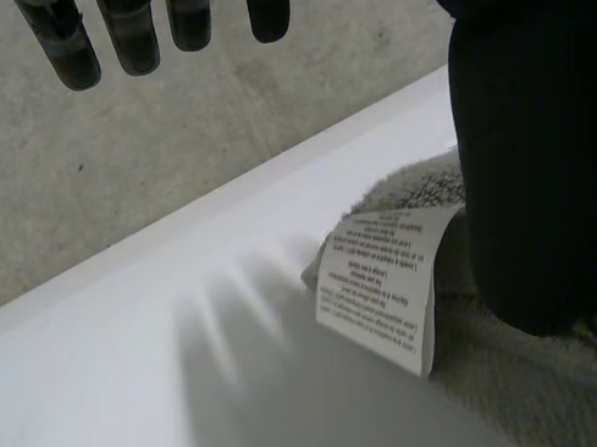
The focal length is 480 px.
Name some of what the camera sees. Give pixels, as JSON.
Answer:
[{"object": "white care label", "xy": [379, 287]}, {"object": "bare table", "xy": [73, 403]}]

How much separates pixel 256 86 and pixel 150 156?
160 millimetres

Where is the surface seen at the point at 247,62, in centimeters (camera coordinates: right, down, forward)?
(-6.4, -20.1, 59.3)

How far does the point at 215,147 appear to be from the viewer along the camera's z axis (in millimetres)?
599

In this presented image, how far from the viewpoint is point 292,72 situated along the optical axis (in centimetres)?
61.2

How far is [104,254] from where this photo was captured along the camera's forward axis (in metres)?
0.550

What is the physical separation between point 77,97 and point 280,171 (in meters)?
0.252

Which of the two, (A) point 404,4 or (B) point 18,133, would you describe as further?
(A) point 404,4

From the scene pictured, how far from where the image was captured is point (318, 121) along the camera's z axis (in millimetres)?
634

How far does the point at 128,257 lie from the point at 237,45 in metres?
0.291

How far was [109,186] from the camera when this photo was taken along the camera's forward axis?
568 millimetres

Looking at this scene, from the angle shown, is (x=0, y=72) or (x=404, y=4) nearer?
(x=0, y=72)

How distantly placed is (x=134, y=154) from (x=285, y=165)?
186mm

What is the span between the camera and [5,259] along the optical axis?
1.796ft

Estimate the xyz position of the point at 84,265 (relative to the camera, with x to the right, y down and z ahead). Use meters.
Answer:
(-0.248, 0.049, 0.548)

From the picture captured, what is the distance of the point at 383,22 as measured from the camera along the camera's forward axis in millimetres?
639

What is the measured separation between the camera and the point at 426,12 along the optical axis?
656 millimetres
